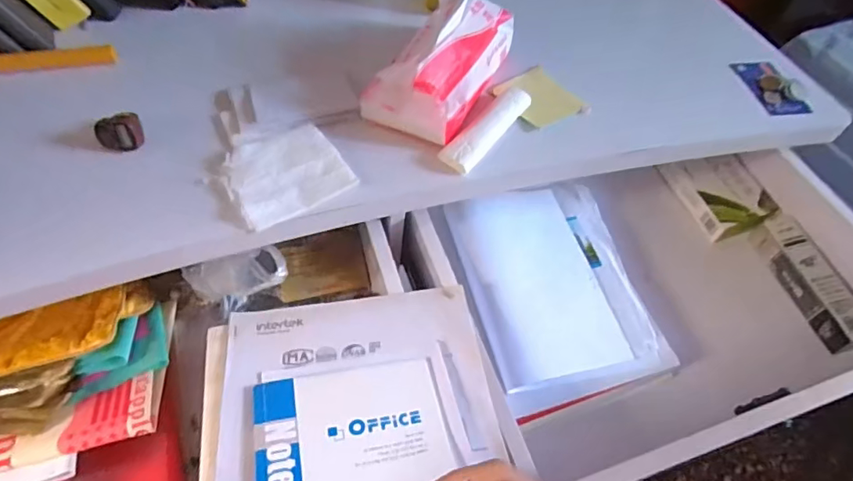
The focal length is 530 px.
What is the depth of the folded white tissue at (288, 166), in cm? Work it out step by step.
Opposite edges: (232, 87), (303, 214)
Physical span ≈ 12.9 cm
Apparent span = sqrt((303 - 232)^2 + (214 - 87)^2) = 145 px
Depth = focal length * physical span / apparent span = 530 * 12.9 / 145 = 47.2 cm
